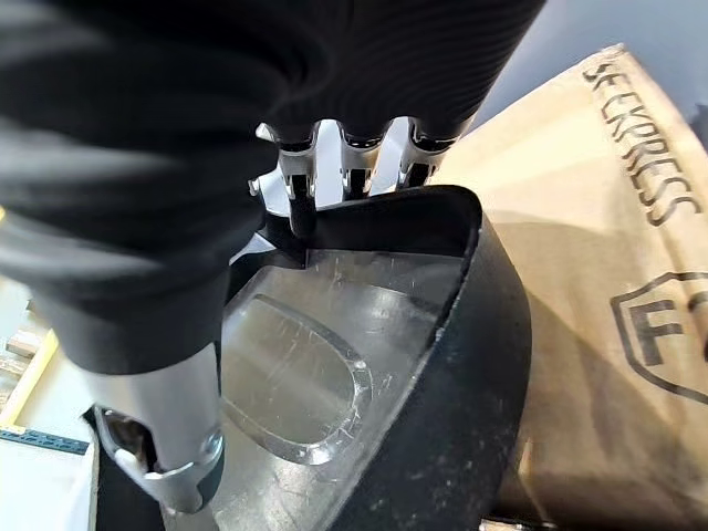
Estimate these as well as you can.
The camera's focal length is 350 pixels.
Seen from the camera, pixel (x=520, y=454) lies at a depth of 9.4 centimetres.
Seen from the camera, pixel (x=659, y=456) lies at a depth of 7.3 centimetres.
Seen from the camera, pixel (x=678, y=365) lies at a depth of 7.8 centimetres.
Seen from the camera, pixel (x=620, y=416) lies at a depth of 8.2 centimetres.
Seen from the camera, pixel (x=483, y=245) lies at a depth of 7.7 centimetres.
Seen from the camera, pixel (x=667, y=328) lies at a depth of 8.3 centimetres.
